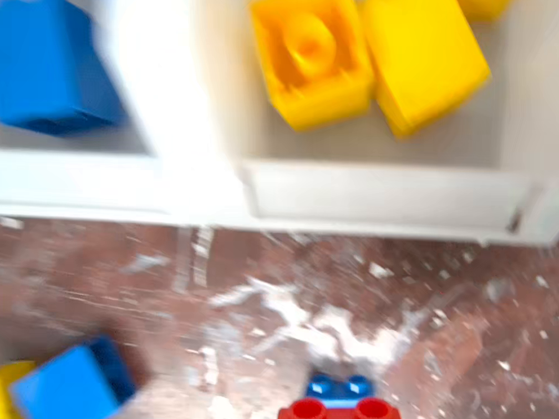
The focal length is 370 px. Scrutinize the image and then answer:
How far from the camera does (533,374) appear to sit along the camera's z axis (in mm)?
145

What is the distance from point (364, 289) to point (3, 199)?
0.466 feet

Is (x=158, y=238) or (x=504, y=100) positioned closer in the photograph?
(x=504, y=100)

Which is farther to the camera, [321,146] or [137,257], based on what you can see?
[137,257]

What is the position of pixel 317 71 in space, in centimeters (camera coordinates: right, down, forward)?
(1.3, -4.1, 12.4)

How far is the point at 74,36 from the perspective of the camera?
0.155 metres

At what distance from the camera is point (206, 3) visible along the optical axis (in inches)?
3.97

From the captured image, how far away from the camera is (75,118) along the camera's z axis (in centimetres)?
16.2

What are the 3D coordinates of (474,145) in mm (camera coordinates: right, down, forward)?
(82, -25, 148)

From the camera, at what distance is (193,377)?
178mm

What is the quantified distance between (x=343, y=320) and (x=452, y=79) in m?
0.101

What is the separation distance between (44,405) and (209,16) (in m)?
0.168

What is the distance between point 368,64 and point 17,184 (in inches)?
5.03

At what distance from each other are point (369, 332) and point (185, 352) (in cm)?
8.6

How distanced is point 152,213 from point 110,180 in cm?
1.7

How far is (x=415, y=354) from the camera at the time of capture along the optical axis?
6.15 inches

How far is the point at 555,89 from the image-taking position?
0.345ft

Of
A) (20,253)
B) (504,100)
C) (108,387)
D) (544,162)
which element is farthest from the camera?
(20,253)

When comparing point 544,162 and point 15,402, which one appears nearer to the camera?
point 544,162

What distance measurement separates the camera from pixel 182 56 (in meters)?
0.093

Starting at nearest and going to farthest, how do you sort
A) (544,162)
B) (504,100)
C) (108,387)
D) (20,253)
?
1. (544,162)
2. (504,100)
3. (108,387)
4. (20,253)

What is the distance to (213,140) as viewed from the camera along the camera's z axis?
111mm

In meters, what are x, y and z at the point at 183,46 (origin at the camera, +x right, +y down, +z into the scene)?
(-0.021, -0.034, 0.093)
